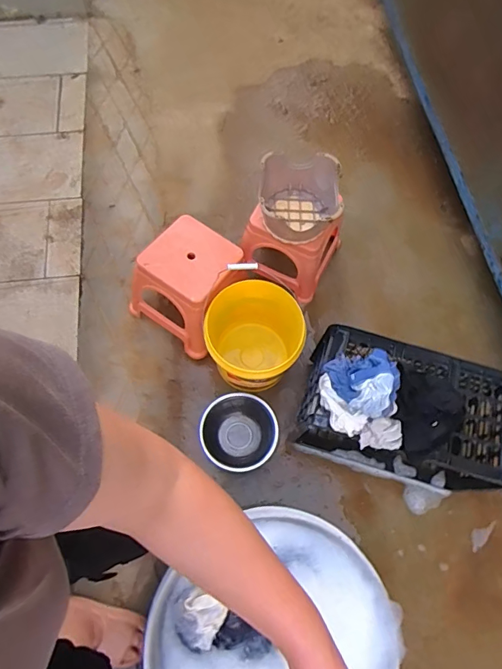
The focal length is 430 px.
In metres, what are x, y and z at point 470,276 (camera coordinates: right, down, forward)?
(0.761, -0.202, 1.483)

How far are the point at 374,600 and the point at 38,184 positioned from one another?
173.7cm

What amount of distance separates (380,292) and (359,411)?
69.9cm

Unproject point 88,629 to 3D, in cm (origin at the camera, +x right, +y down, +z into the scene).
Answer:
(-38.7, 70.1, 101.8)

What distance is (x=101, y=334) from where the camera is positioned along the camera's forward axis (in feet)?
4.505

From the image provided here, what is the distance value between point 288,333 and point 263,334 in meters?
0.083

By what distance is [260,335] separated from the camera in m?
1.402

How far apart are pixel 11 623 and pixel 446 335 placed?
1.434 meters

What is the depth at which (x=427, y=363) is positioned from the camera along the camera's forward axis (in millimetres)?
1078

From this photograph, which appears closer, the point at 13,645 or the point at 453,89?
the point at 13,645

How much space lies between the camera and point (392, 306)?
1485 millimetres

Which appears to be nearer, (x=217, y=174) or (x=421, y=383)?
(x=421, y=383)

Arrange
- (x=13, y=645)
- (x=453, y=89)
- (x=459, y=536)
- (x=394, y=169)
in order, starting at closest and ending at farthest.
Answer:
(x=13, y=645)
(x=459, y=536)
(x=453, y=89)
(x=394, y=169)

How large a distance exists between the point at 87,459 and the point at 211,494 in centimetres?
12.6

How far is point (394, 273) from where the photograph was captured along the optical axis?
1516 millimetres

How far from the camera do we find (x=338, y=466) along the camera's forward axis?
126.6 cm

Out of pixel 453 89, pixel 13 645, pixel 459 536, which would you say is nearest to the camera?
pixel 13 645

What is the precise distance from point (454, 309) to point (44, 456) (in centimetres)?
146.4

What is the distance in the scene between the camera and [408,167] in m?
1.675

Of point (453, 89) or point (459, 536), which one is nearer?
point (459, 536)

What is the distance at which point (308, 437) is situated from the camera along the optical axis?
1267mm

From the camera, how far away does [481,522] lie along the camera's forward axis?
1.234 metres

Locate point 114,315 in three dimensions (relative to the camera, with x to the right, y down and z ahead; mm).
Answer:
(-442, -63, 1390)
